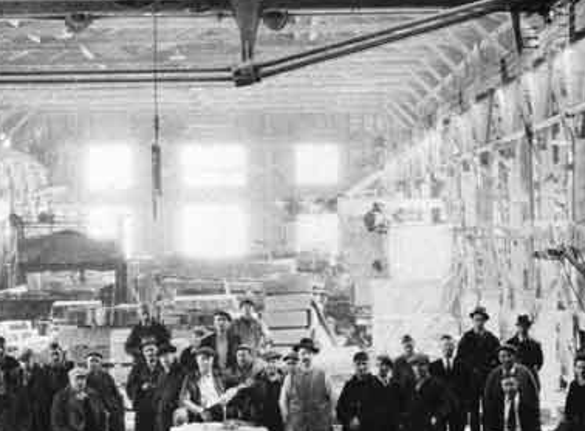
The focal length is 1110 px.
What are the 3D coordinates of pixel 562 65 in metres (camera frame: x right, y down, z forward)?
(3.43, -1.89, 14.41)

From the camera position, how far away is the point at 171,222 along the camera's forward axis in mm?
41470

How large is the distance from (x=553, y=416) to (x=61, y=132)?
29937 mm

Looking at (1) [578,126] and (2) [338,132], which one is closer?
(1) [578,126]

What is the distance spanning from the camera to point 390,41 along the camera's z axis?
9.00m

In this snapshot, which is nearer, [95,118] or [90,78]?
[90,78]

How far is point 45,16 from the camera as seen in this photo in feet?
29.5

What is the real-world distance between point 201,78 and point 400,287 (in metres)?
12.4

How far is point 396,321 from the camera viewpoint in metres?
20.0

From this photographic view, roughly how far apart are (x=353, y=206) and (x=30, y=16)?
21.6 meters

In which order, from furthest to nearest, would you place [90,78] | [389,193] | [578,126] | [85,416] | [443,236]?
[389,193] → [443,236] → [578,126] → [85,416] → [90,78]

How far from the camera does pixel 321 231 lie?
41385mm

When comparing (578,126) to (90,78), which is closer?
(90,78)

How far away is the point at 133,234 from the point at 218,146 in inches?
181

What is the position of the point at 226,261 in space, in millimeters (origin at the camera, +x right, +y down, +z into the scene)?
(-1708, 1185, 28707)

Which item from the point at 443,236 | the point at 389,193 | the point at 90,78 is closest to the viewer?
the point at 90,78

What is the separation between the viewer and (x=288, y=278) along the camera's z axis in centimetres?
2534

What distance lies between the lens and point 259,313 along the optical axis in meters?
21.0

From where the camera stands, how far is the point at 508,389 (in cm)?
1054

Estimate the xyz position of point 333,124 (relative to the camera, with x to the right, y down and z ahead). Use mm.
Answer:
(1531, -3396, 42034)

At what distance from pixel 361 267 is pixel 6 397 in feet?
62.9

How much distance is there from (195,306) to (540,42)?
349 inches

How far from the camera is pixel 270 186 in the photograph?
41.4 meters
